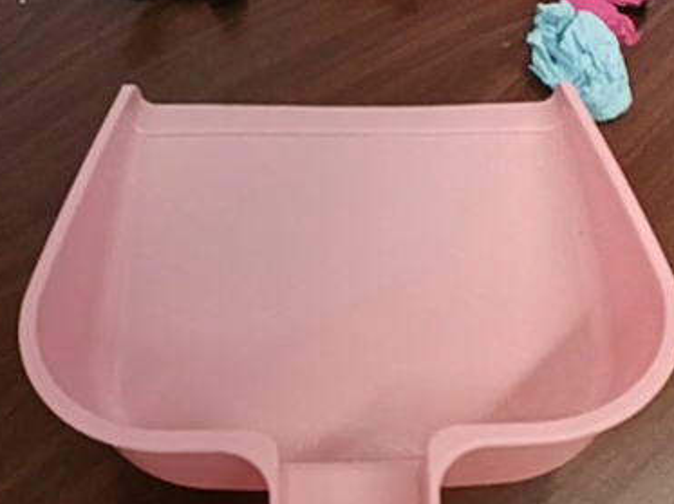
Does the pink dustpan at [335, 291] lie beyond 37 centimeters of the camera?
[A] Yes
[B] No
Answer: B
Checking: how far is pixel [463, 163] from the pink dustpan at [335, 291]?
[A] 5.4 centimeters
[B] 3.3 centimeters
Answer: A
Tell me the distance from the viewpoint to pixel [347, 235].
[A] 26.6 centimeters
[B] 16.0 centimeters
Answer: B
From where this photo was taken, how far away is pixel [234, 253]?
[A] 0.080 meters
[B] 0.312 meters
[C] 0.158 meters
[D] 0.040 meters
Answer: C
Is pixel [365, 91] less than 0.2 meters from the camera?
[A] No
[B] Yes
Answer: A
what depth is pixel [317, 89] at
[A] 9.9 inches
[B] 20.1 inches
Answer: A
